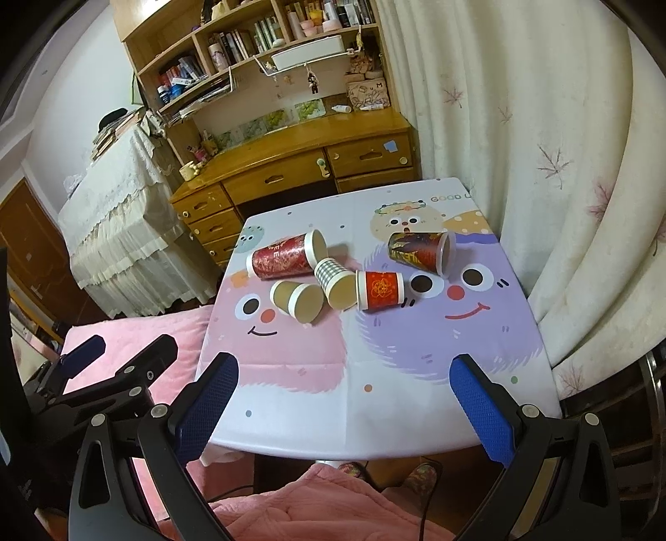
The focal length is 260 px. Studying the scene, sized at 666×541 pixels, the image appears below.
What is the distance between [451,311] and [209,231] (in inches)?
63.64

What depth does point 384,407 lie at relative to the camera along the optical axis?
39.0 centimetres

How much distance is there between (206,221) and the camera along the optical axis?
1510 millimetres

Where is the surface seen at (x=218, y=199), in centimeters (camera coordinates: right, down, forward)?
(-74.5, -53.6, 139.9)

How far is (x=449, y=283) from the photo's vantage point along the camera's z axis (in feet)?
1.663

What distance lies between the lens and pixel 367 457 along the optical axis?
34.8 cm

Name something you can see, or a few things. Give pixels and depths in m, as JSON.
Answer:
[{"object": "dark cup", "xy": [418, 251], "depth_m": 0.504}, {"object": "grey checked cup", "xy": [335, 279], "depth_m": 0.491}, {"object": "tall red patterned cup", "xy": [285, 260], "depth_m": 0.580}, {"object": "brown cup", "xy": [296, 301], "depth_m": 0.490}, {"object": "short red cup", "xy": [380, 290], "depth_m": 0.483}]

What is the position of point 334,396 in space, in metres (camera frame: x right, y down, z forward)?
(-0.006, 0.196, 0.419)

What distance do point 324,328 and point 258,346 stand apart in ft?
0.488

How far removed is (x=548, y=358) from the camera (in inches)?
13.81

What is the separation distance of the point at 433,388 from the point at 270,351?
1.060 ft

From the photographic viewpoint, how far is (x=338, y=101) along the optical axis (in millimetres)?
1577

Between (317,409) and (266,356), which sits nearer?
(317,409)

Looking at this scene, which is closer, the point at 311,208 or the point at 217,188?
the point at 311,208

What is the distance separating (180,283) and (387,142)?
1757 millimetres

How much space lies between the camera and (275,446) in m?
0.380

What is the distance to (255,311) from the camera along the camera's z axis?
0.578 meters

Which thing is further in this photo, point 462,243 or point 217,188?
point 217,188
